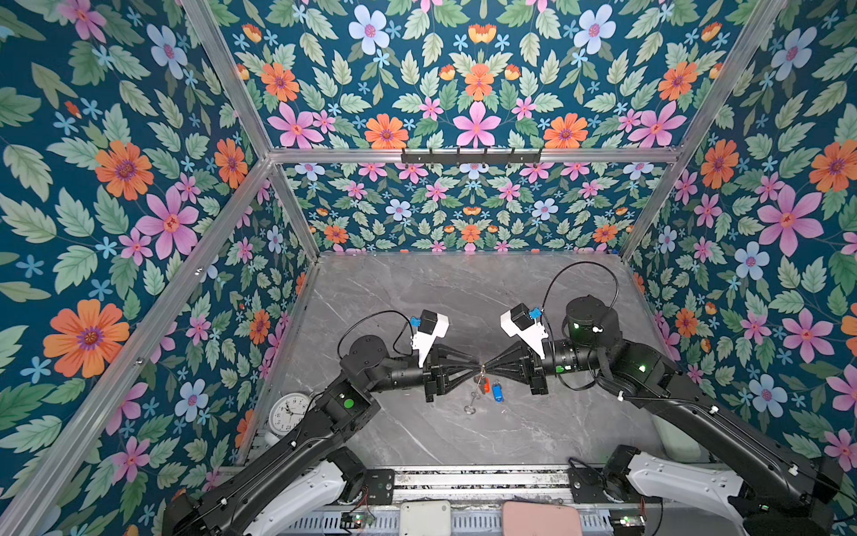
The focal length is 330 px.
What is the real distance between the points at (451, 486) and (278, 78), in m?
1.07
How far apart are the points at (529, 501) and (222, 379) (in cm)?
78.7
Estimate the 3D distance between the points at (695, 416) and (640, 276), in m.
0.87
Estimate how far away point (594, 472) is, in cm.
77.0
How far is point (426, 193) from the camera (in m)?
1.07
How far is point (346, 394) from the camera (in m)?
0.54
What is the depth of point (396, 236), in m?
1.21
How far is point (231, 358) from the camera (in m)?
0.84
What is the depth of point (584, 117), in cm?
88.2
